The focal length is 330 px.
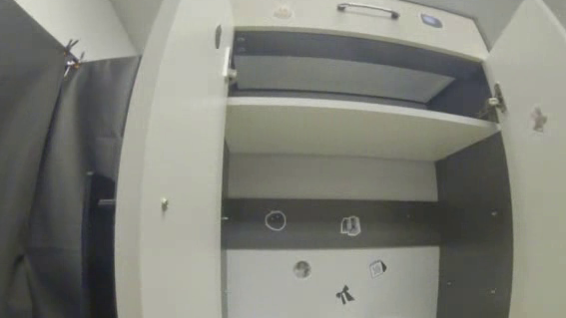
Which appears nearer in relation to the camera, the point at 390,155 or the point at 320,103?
the point at 320,103

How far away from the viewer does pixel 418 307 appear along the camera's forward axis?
650 mm

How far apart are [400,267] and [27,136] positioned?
1287 millimetres

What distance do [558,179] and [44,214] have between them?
1.377m

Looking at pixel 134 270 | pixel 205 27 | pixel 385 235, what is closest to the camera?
pixel 134 270

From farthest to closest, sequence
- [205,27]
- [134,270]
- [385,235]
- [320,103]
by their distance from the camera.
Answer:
1. [385,235]
2. [320,103]
3. [205,27]
4. [134,270]

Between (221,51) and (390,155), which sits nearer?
(221,51)

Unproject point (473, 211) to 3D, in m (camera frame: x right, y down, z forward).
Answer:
(0.406, 0.109, 0.585)

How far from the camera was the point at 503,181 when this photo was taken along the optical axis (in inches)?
19.74

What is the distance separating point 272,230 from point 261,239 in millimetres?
32

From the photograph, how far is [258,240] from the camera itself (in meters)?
0.653

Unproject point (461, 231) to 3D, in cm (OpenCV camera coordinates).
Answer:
(39.9, 16.6, 61.4)

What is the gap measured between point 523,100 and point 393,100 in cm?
38.8

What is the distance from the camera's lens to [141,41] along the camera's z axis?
3.031m

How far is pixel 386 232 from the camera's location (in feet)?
2.272

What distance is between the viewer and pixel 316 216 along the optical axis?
683 millimetres

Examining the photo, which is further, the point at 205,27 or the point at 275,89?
the point at 275,89

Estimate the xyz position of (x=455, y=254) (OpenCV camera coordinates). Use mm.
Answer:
(395, 229, 617)

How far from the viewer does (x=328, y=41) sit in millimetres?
585

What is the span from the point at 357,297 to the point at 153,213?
2.012 feet

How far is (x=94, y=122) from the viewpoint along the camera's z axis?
44.60 inches

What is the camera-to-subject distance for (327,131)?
58.1 centimetres

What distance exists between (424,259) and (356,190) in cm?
26.0
